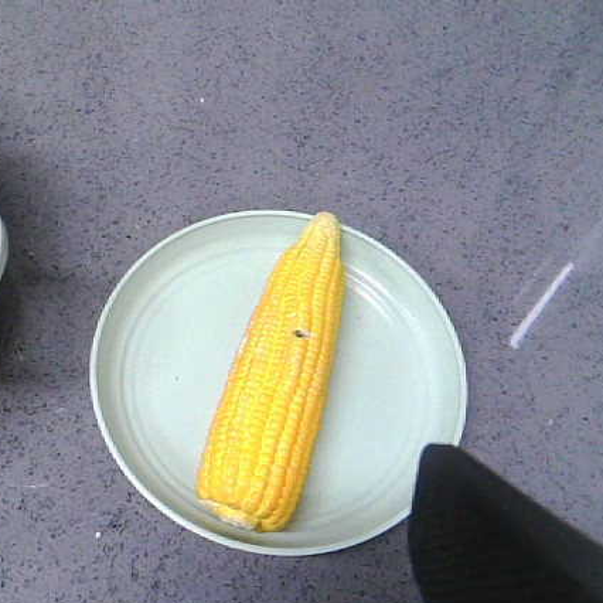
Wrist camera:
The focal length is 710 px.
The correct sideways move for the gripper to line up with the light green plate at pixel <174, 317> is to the left.
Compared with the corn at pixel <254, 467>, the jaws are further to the left in the image.
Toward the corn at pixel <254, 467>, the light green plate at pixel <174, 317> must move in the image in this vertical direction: down.
